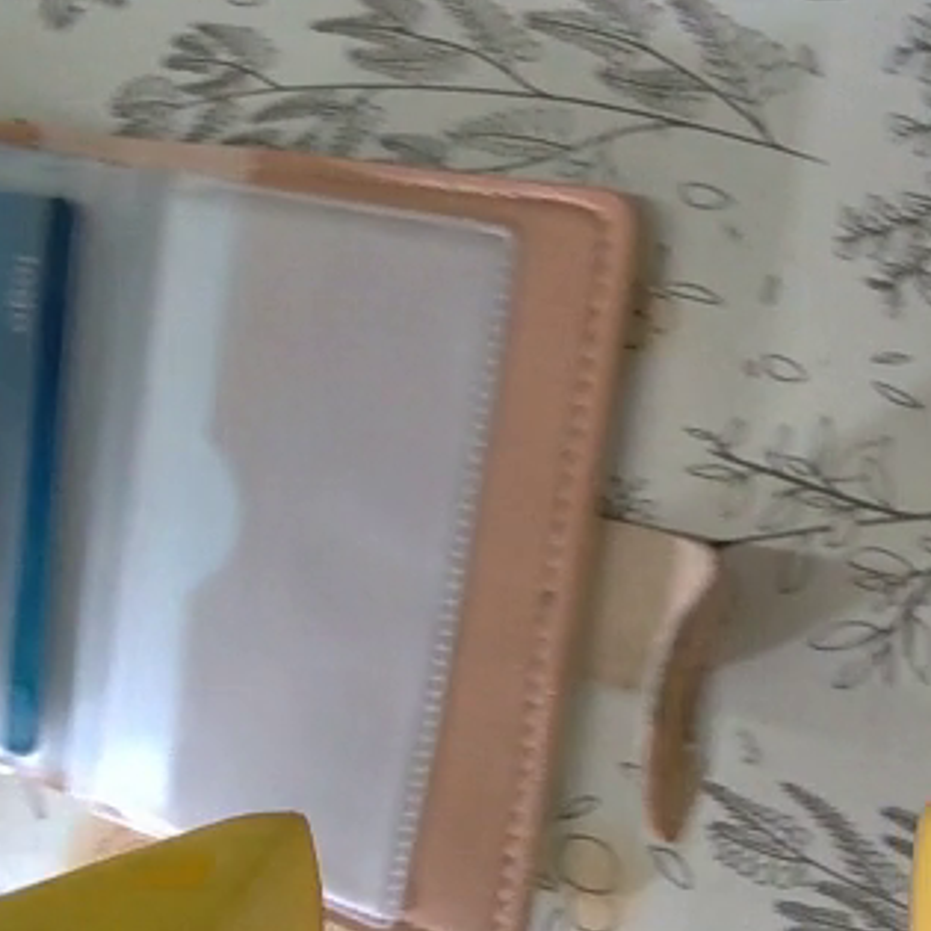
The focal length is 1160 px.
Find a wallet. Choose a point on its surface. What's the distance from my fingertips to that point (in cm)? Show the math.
Where the fingertips would meet: pixel (617, 867), depth ~ 9.3 cm
Wallet: pixel (211, 533), depth ~ 17.0 cm
Forward = object depth - fingertip depth = 17.0 - 9.3 = 7.7 cm
Right of the fingertips ~ -5.9 cm
Down from the fingertips ~ -2.0 cm
Straight-line distance = sqrt(forward**2 + right**2 + down**2) = sqrt(7.7**2 + (-5.9)**2 + (-2.0)**2) = 9.9 cm
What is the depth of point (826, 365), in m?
0.138
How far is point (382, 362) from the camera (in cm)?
16.1
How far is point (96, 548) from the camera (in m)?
0.178
